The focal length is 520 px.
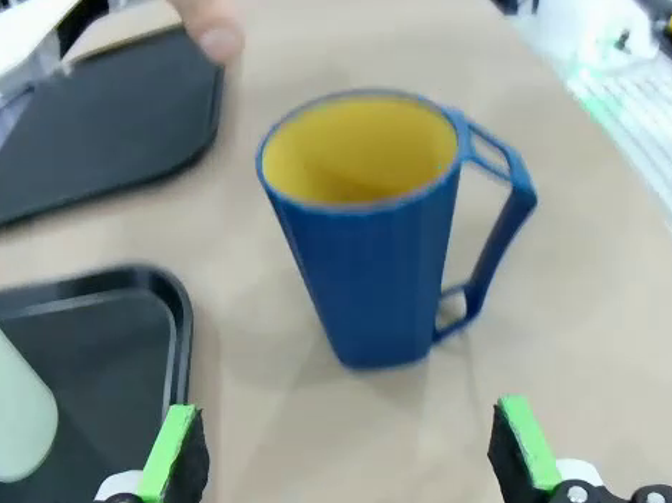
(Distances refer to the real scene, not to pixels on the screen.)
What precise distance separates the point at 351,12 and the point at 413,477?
0.537 metres

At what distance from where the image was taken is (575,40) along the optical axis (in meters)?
0.667

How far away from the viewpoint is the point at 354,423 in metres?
0.240

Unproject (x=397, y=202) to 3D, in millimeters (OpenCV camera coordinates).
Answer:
(20, -16, 165)

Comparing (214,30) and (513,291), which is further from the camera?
(513,291)

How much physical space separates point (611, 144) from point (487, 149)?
10.2 cm

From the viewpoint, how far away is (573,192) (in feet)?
1.074

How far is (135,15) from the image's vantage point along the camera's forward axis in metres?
0.743

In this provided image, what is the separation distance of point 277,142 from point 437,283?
0.291ft

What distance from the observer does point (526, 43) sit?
19.07 inches

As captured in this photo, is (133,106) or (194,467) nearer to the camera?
(194,467)

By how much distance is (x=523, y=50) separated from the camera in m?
0.472

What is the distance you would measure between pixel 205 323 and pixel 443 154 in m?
0.172

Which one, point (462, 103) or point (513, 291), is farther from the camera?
point (462, 103)

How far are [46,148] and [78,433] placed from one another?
342 mm

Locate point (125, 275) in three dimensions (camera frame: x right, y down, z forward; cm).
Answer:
(-13.6, 1.5, 31.6)

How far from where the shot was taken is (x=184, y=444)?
4.64 inches

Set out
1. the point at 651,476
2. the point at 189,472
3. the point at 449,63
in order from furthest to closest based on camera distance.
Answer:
the point at 449,63
the point at 651,476
the point at 189,472

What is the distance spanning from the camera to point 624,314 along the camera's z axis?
256mm

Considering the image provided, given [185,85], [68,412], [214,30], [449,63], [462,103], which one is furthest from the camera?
[185,85]

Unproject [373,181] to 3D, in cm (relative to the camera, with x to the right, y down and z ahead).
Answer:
(1.8, -3.3, 24.4)

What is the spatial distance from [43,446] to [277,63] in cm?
41.6

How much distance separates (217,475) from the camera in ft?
0.753
